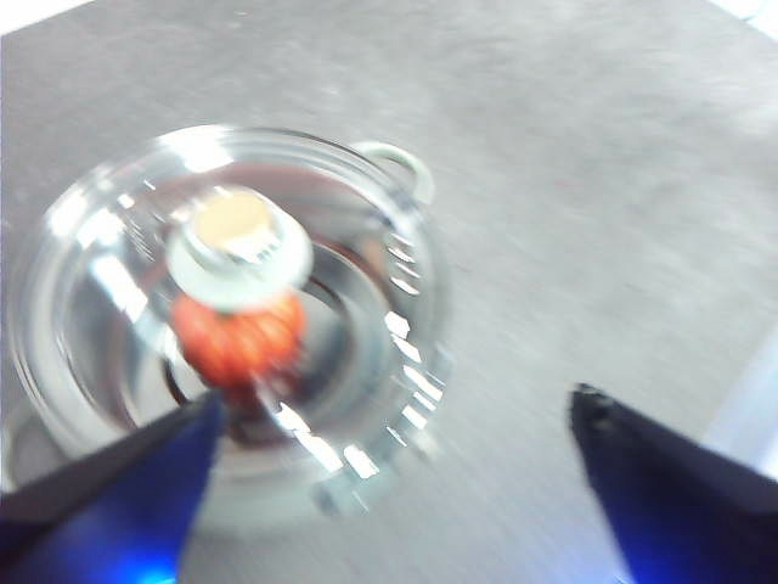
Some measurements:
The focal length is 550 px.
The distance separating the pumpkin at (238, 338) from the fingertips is 20.4 centimeters.
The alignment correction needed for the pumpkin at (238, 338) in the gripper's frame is 9.1 centimeters left and 6.3 centimeters down.
